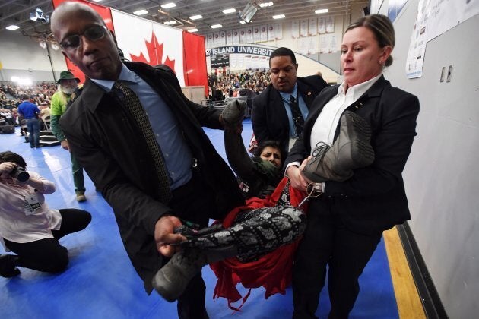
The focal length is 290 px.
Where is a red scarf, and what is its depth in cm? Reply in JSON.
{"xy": [263, 266], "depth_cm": 121.1}
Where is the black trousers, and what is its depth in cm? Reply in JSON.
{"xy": [50, 247], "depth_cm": 189.5}
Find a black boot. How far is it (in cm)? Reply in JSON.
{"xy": [186, 269], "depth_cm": 90.4}
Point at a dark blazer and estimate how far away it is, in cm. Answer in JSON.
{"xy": [135, 162], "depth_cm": 100.1}
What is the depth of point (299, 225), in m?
1.042
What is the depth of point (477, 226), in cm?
112.0
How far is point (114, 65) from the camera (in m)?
1.002
